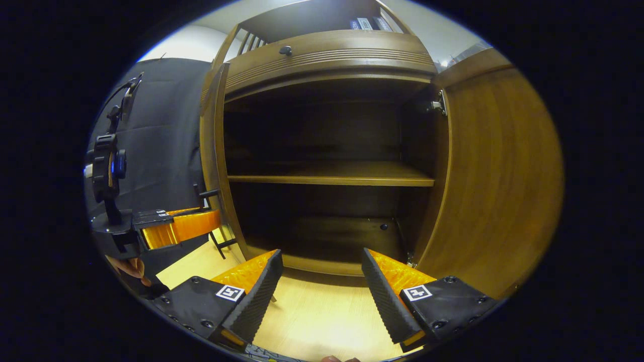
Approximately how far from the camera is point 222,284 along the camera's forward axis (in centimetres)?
6.1

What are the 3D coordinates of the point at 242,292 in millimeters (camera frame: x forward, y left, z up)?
(58, 42, -64)

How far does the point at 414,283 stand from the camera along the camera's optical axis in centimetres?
6.8

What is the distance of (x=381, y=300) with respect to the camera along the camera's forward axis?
0.223 feet

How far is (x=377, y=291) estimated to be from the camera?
7.9 cm

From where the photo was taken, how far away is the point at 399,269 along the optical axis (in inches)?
3.54

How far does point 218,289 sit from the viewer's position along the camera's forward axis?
5.2 centimetres

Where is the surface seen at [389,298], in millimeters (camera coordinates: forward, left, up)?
(59, -35, -68)

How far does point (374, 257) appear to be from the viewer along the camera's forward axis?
0.373ft

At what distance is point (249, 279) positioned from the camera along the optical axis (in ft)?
0.263

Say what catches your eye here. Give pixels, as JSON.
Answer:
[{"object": "light wood floor", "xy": [322, 317]}, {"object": "small knob", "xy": [286, 50]}]
